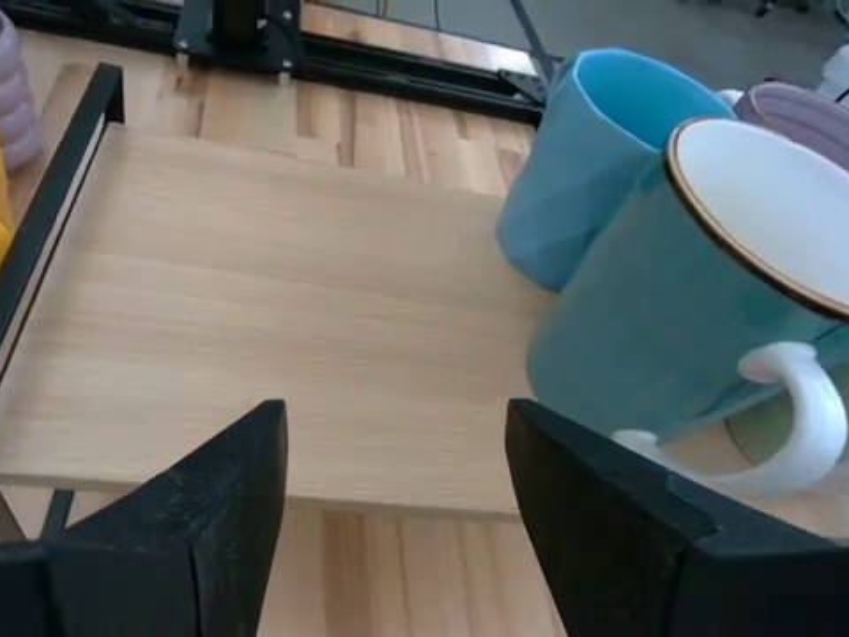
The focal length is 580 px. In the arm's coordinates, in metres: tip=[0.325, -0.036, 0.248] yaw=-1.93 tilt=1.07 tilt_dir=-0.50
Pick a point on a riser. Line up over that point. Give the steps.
Riser: pixel (285, 301)
Going straight down, the gripper lands at: (299, 585)
Offset right in the image: about -0.014 m
Offset up in the image: about 0.122 m
Image right, in the arm's axes = (cos(yaw), sin(yaw)) = (cos(-1.93), sin(-1.93)) = (-0.352, -0.936)
Image up, in the arm's axes = (-sin(yaw), cos(yaw)) = (0.936, -0.352)
Move = offset right * image right + offset up * image up = -0.014 * (-0.352, -0.936) + 0.122 * (0.936, -0.352) = (0.119, -0.030) m
New position = tip + move = (0.325, -0.036) + (0.119, -0.030) = (0.444, -0.066) m
Length of the move = sqrt(0.119^2 + (-0.030)^2) = 0.123 m
Lined up before moving (within 0.02 m)? 0.123 >= 0.02, so no
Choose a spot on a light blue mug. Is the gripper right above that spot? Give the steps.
Light blue mug: pixel (593, 161)
Going straight down, the gripper lands at: (299, 585)
Offset right in the image: about 0.105 m
Offset up in the image: about 0.155 m
Image right, in the arm's axes = (cos(yaw), sin(yaw)) = (cos(-1.93), sin(-1.93)) = (-0.352, -0.936)
Image up, in the arm's axes = (-sin(yaw), cos(yaw)) = (0.936, -0.352)
Move = offset right * image right + offset up * image up = 0.105 * (-0.352, -0.936) + 0.155 * (0.936, -0.352) = (0.108, -0.153) m
New position = tip + move = (0.325, -0.036) + (0.108, -0.153) = (0.433, -0.189) m
Length of the move = sqrt(0.108^2 + (-0.153)^2) = 0.187 m
Lined up (within 0.02 m)? 0.187 >= 0.02, so no
